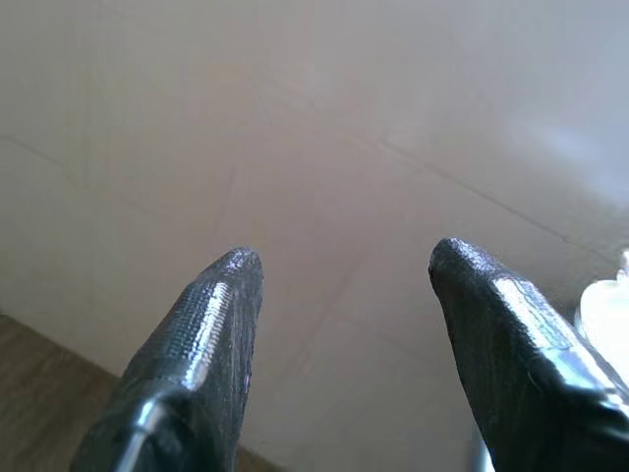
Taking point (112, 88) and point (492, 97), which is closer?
point (492, 97)

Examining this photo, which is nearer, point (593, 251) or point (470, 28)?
point (470, 28)

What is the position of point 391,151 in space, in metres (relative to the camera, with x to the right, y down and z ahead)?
(0.078, -0.081, 0.407)

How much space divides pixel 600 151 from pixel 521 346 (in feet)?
1.228

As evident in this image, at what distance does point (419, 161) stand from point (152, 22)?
0.314m

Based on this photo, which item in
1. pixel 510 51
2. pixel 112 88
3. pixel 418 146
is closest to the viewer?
pixel 510 51

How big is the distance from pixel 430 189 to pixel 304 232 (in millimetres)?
162

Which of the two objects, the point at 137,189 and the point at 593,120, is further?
the point at 137,189

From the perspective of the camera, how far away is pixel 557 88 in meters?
0.334

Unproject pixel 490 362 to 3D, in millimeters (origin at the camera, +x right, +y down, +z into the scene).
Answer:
(31, 23, 69)

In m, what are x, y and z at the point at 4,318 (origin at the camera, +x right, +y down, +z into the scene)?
(-0.686, 0.192, 0.872)

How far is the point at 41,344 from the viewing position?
0.868 meters

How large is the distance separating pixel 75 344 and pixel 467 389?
101.1cm

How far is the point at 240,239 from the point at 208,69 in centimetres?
21.3

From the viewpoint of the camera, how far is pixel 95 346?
880 millimetres

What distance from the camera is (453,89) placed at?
1.179 ft

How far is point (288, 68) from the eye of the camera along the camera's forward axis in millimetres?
396

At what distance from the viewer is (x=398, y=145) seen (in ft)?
1.314

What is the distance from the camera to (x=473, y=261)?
0.268 ft

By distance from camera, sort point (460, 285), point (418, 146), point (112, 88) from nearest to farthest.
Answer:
1. point (460, 285)
2. point (418, 146)
3. point (112, 88)

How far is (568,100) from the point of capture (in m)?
0.337

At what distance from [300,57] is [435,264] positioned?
34.0cm

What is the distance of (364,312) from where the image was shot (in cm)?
52.7
